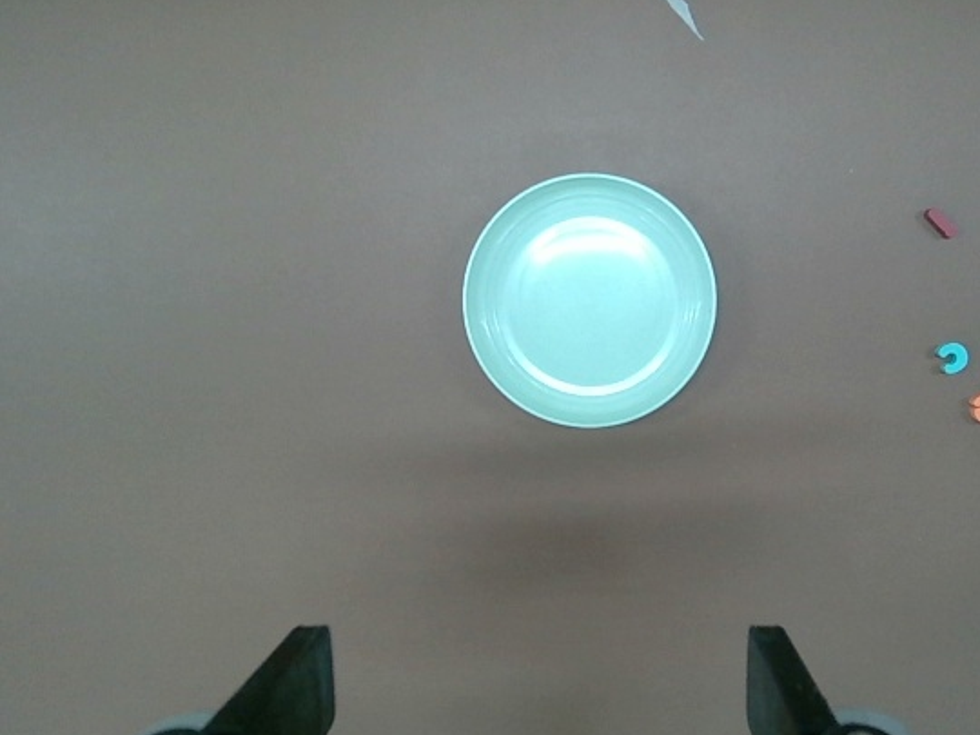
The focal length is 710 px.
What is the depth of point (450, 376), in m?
0.581
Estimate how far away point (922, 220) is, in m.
0.556
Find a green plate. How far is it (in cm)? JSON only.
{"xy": [590, 294], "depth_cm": 56.4}
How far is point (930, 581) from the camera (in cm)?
59.1
